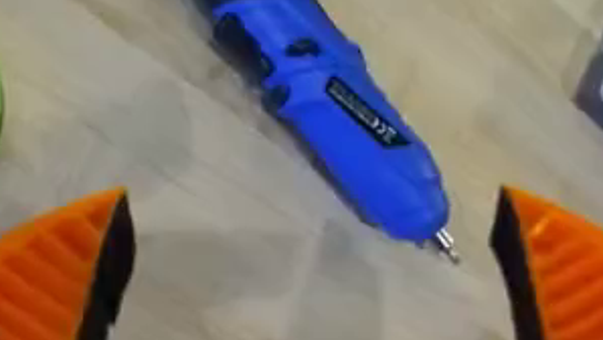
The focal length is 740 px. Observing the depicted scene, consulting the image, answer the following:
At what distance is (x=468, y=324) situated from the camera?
415mm

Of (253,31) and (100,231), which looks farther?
(253,31)

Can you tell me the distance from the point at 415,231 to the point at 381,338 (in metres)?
0.064

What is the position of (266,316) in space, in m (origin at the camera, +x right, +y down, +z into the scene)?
(-0.018, 0.073, 0.369)

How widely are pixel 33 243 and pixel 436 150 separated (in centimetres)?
29.6

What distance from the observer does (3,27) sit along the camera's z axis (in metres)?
0.334

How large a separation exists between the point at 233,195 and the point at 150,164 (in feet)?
0.143

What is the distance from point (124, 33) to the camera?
356mm

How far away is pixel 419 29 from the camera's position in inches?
16.67

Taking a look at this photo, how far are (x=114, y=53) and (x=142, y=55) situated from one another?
0.044 feet

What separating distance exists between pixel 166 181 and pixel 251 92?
0.064 meters

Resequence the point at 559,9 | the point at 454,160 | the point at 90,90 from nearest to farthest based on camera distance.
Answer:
the point at 90,90, the point at 454,160, the point at 559,9

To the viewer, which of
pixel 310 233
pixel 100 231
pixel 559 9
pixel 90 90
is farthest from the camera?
pixel 559 9

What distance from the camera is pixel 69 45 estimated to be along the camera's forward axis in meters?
0.345

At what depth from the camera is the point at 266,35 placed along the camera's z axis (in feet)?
1.139

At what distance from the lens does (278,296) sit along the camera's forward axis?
0.373m

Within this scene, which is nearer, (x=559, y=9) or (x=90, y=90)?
(x=90, y=90)

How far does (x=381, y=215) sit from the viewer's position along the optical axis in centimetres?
36.9

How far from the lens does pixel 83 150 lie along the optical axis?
0.343 meters

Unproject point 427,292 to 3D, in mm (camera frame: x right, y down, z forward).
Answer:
(69, 67, 407)

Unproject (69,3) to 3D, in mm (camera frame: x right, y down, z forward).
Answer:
(-109, -79, 347)

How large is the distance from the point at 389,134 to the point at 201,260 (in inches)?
4.30
